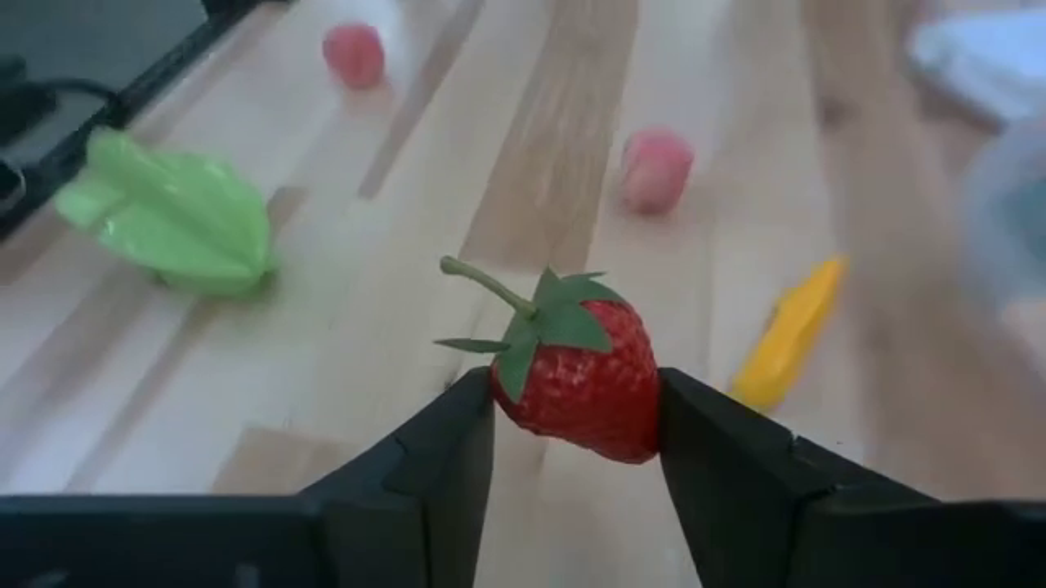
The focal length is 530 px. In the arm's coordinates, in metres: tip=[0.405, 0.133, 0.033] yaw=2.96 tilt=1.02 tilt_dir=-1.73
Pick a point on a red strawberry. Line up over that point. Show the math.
Red strawberry: at (576, 374)
Spot straight below the gripper: (574, 390)
Error right in the picture ≈ -0.001 m
Error up in the picture ≈ -0.005 m (measured in the arm's xy plane; from this camera angle, the point appears above the landing spot)
Picture right, in the arm's axes = (cos(yaw), sin(yaw)) = (cos(2.96), sin(2.96)) = (-0.984, 0.181)
Picture up, in the arm's axes = (-sin(yaw), cos(yaw)) = (-0.181, -0.984)
Move = error right × picture right + error up × picture up = -0.001 × (-0.984, 0.181) + (-0.005) × (-0.181, -0.984) = (0.002, 0.005) m
Goal = tip + move = (0.405, 0.133) + (0.002, 0.005) = (0.407, 0.138) m
Length of the move = √(0.002² + 0.005²) = 0.005 m
Already lined up (within 0.02 m)? 0.005 < 0.02, so yes
